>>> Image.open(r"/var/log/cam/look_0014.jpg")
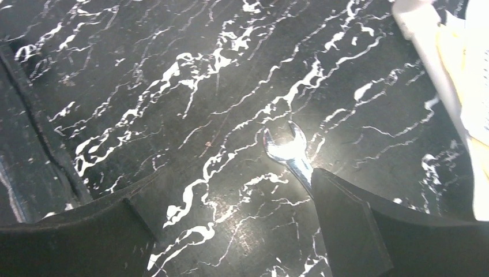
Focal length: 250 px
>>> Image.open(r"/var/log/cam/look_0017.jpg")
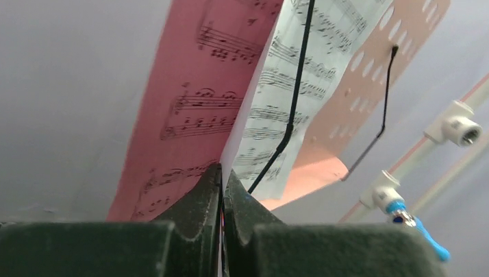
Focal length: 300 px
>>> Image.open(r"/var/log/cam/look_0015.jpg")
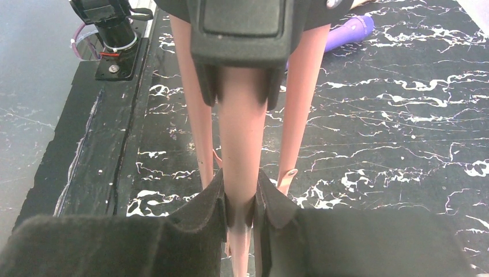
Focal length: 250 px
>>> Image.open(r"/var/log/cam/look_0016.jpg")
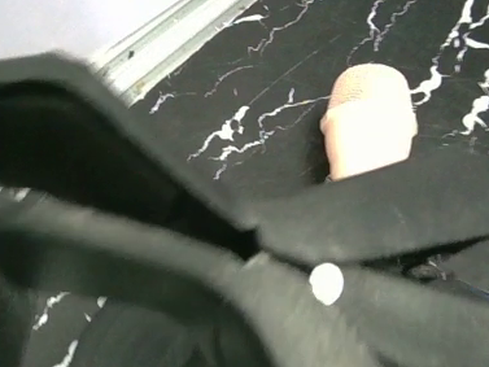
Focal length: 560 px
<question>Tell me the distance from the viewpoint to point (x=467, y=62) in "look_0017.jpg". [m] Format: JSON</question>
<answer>{"value_m": 0.880}</answer>
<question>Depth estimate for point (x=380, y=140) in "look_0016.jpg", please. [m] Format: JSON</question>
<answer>{"value_m": 0.294}</answer>
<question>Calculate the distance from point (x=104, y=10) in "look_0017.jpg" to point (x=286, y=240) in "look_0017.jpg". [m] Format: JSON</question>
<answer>{"value_m": 0.494}</answer>
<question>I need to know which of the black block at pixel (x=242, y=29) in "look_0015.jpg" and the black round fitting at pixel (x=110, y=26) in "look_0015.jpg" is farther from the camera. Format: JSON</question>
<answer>{"value": "black round fitting"}</answer>
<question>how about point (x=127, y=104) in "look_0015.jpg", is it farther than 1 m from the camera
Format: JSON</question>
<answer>{"value": false}</answer>
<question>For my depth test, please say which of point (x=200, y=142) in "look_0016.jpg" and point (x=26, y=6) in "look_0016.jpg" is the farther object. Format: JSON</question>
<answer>{"value": "point (x=200, y=142) in \"look_0016.jpg\""}</answer>
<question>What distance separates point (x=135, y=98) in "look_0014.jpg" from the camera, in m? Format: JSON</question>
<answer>{"value_m": 0.335}</answer>
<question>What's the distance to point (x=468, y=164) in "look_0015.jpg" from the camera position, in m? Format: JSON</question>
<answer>{"value_m": 0.379}</answer>
